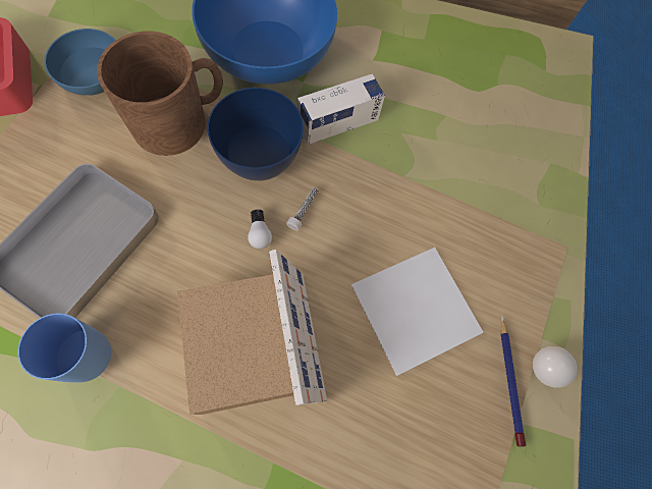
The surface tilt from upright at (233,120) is 19°.
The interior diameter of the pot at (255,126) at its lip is 9.8 cm.
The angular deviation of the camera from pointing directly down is 21°.
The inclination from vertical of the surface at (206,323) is 90°.
